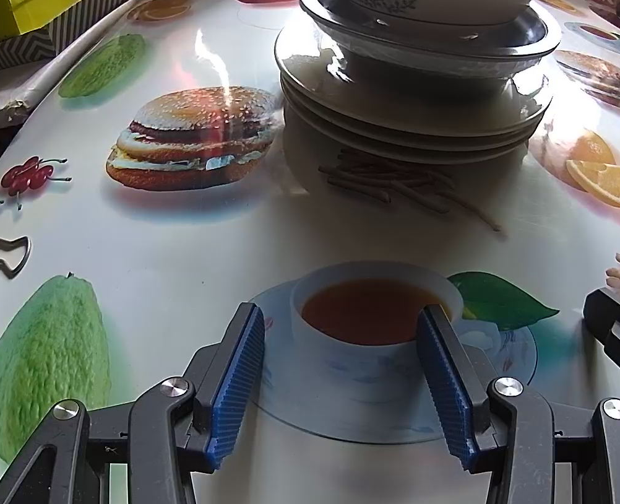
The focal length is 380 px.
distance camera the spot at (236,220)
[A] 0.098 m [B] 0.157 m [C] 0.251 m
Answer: B
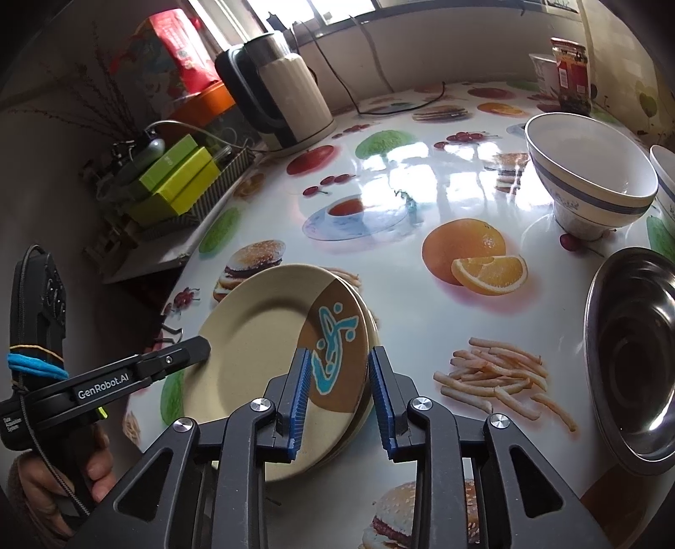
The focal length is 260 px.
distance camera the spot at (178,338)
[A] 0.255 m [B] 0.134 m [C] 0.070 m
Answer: A
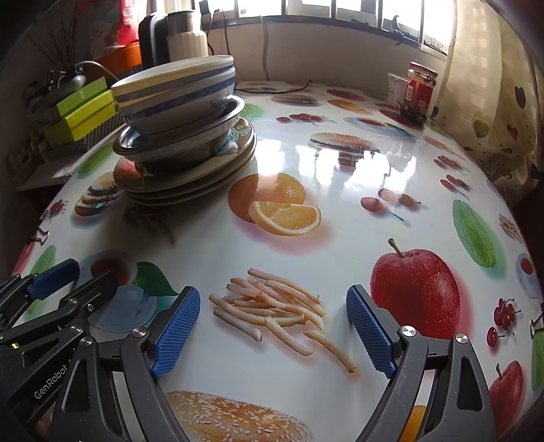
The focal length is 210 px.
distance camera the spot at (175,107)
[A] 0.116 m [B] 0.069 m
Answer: A
